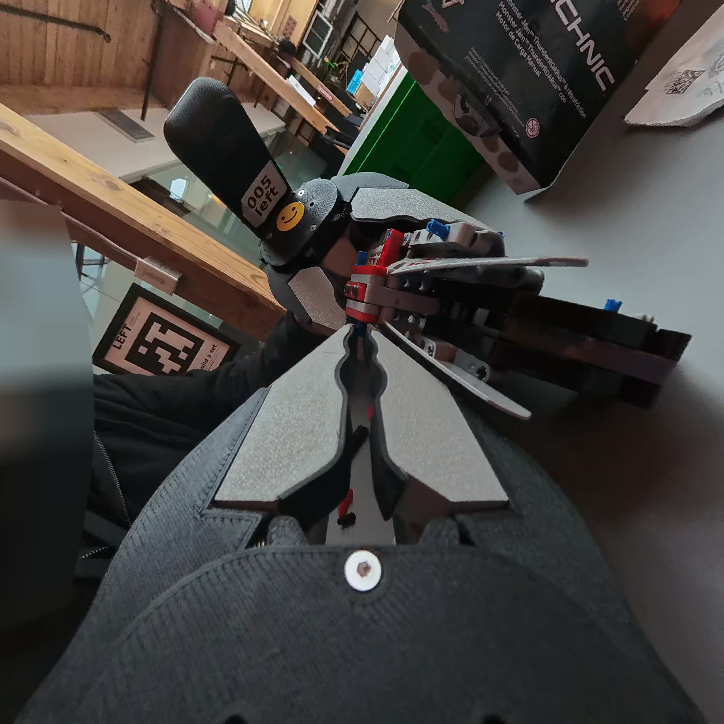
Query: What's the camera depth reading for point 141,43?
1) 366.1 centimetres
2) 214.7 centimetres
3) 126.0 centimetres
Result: 1
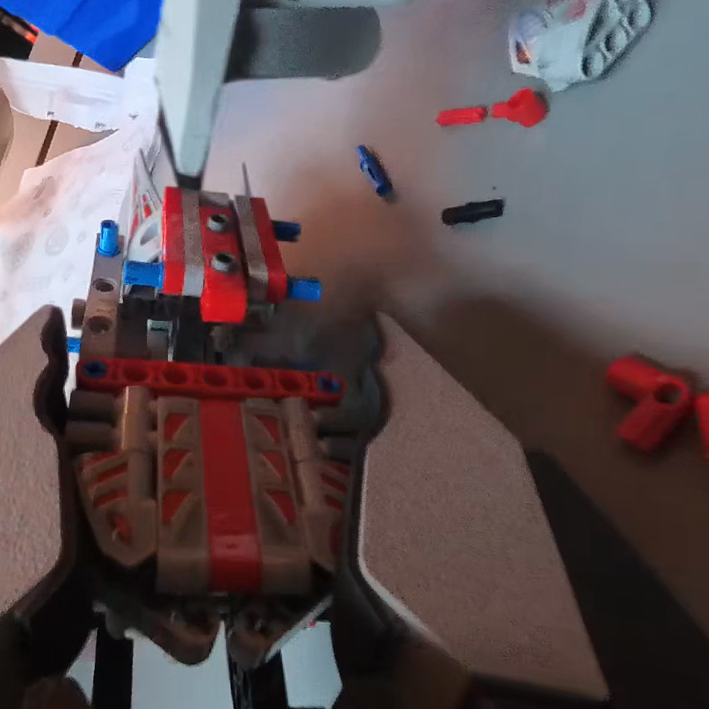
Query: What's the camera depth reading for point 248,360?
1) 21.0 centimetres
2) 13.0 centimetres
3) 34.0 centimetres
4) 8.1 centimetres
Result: 2
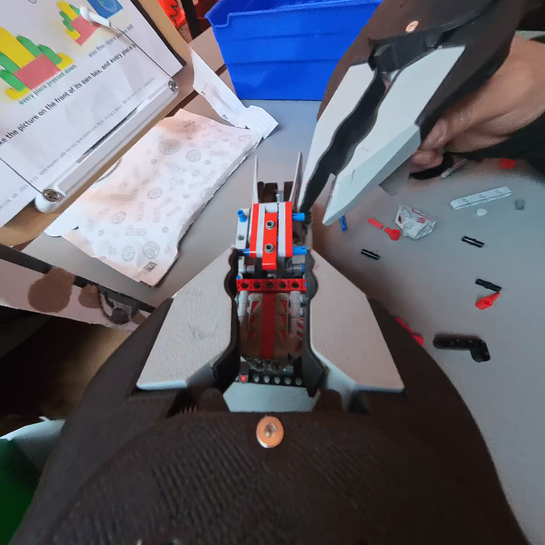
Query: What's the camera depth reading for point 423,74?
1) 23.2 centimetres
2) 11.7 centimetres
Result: 2
